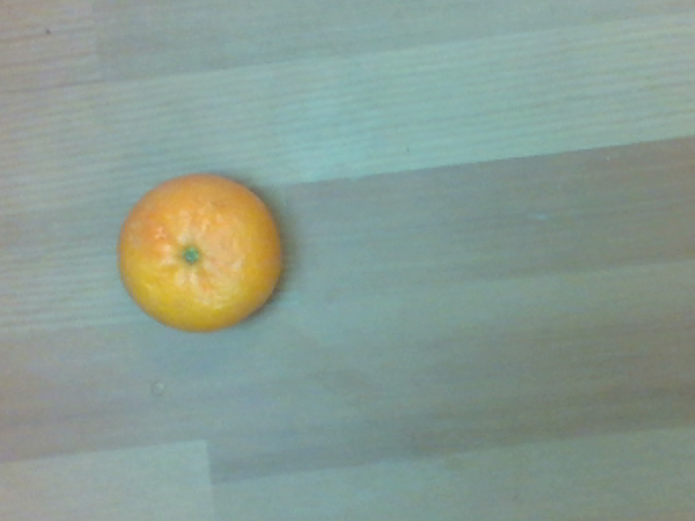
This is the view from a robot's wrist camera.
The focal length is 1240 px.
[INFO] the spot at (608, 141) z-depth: 17 inches
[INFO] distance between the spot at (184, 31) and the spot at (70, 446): 6 inches
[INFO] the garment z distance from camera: not visible
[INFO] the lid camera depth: no lid visible
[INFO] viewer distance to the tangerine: 16 inches
